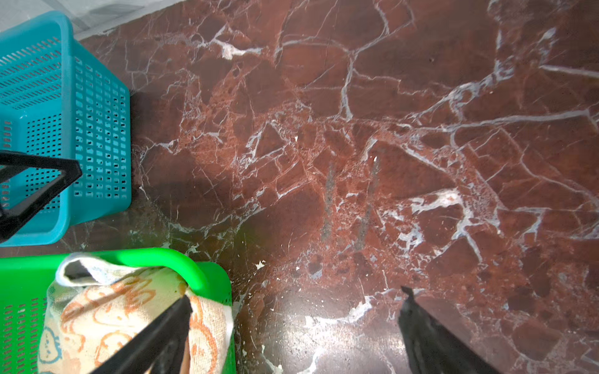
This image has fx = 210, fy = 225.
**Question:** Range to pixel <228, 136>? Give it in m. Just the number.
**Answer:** 0.306

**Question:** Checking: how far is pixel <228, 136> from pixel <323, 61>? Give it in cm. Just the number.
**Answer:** 16.2

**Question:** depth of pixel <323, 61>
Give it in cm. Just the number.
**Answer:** 27.6

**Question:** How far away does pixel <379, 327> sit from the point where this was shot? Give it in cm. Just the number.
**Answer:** 24.2

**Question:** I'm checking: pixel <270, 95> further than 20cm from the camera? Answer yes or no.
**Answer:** Yes.

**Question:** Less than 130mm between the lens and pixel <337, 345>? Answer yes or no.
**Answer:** No.

